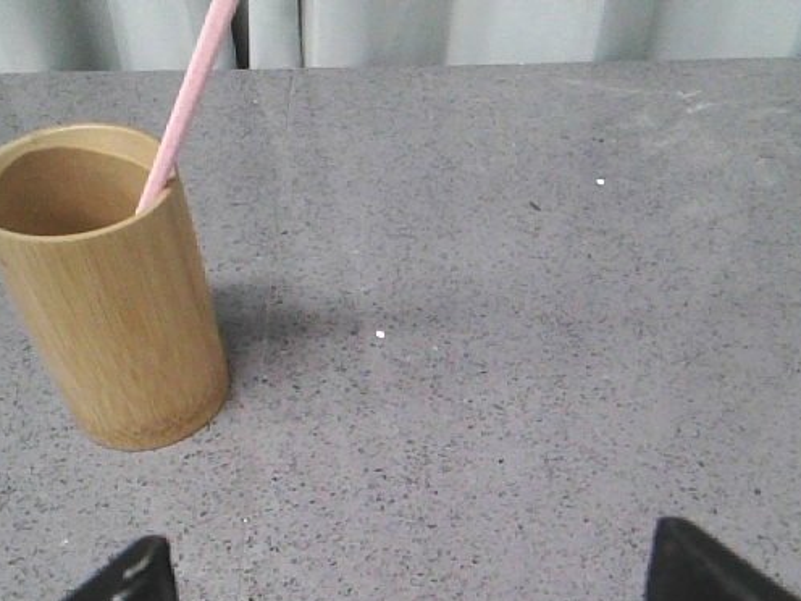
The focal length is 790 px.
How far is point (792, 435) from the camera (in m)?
0.392
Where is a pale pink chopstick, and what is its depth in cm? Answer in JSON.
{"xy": [194, 88], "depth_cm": 27.7}
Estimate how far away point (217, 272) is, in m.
0.472
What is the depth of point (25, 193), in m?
0.337
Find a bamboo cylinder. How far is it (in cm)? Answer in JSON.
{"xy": [105, 281], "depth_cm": 30.3}
